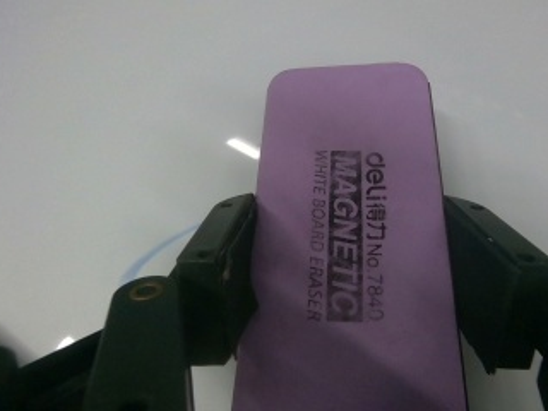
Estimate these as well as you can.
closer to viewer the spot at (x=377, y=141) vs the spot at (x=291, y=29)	the spot at (x=377, y=141)
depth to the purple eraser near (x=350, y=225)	8 cm
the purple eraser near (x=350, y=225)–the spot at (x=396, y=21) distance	12 cm
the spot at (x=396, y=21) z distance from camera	16 cm
